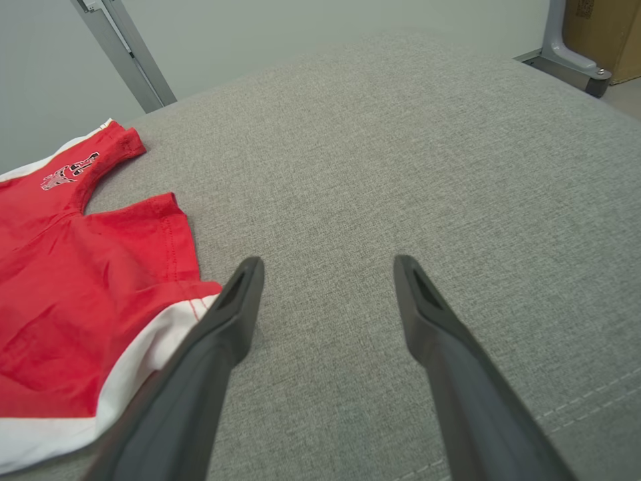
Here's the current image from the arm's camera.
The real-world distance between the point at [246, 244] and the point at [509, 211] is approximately 15cm.
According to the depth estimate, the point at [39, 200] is 27cm from the camera.
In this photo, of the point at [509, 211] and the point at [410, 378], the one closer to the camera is the point at [410, 378].
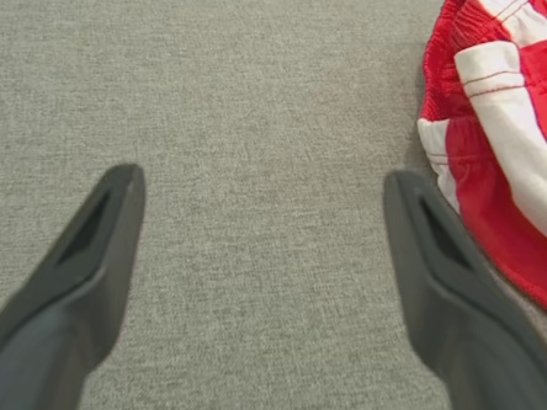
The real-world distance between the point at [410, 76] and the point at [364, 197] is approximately 10cm.
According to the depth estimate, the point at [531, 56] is 26cm from the camera.
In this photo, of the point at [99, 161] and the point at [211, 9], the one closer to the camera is the point at [99, 161].
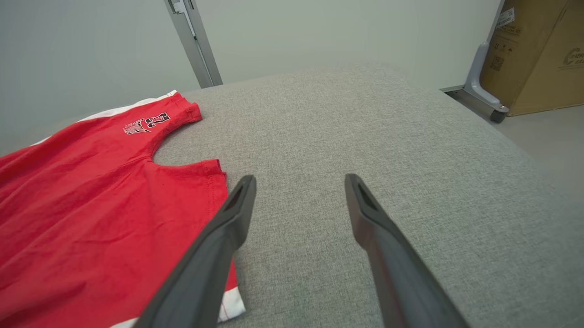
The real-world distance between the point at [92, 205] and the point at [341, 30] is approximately 69cm.
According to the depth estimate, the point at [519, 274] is 15cm from the camera.
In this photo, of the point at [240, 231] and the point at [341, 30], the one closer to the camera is the point at [240, 231].
